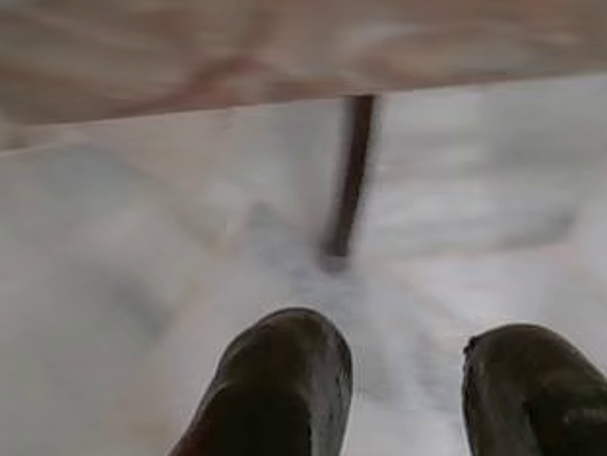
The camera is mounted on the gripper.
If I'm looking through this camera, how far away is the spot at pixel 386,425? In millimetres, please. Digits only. 631
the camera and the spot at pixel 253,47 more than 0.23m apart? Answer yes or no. Yes
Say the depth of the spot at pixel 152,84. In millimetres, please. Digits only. 384
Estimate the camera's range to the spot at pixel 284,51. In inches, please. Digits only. 14.4
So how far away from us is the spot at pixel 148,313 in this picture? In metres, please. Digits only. 0.653
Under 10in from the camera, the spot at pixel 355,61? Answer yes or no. No
